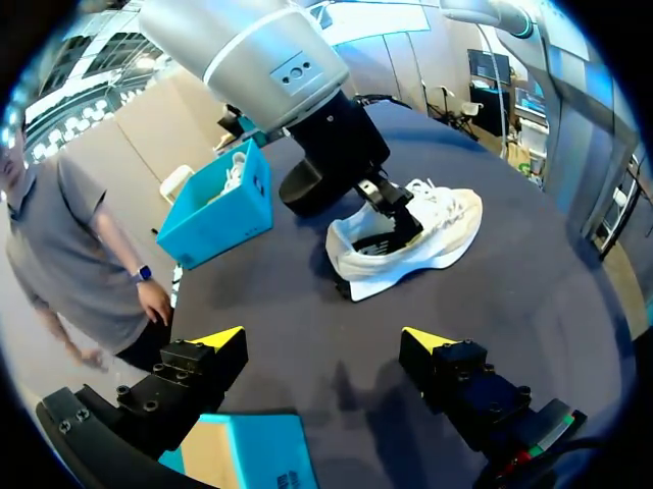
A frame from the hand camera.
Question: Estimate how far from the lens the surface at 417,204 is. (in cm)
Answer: 29.0 centimeters

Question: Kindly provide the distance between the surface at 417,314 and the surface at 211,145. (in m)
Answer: 2.819 meters

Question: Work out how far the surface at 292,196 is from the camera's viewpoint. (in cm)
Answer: 20.2 centimeters

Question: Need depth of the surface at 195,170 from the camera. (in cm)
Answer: 216.0 centimeters

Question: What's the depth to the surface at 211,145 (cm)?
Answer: 219.1 centimeters

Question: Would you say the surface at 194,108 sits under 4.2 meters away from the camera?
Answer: yes

